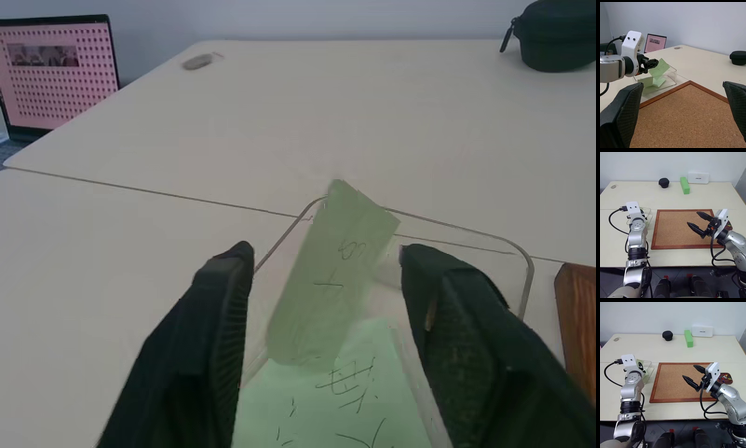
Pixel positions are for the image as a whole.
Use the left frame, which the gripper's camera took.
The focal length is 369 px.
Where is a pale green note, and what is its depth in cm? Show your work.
Position in the image: (336, 271)
Endpoints: (291, 364), (367, 197)
Size in pixels = √((367 − 291)² + (364 − 197)²) = 183 px
Actual size ≈ 8.4 cm
Distance from the camera = focal length × actual size ÷ size in pixels = 369 × 8.4 ÷ 183 = 16.9 cm
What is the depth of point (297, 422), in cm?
16.0
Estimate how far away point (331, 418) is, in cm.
15.9
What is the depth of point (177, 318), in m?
0.068
